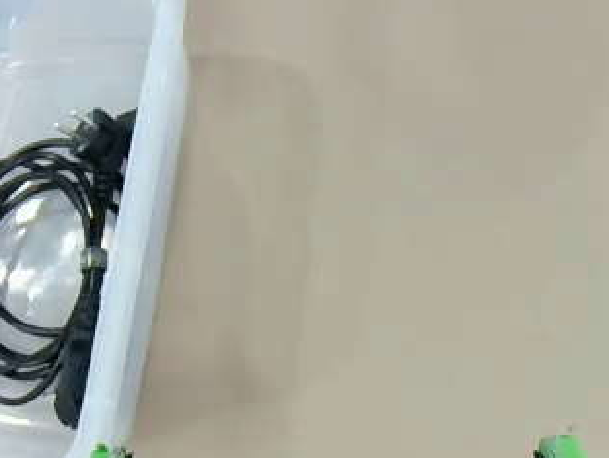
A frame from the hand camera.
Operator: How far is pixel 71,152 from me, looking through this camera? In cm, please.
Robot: 45.7 cm.
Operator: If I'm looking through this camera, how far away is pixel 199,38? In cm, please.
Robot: Somewhere near 53.0 cm.
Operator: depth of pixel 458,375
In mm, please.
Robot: The depth is 440 mm.
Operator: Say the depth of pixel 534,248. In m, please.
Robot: Estimated at 0.458 m.
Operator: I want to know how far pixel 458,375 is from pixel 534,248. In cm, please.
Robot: Best guess: 10.0 cm.
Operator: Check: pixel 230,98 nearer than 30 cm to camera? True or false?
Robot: false
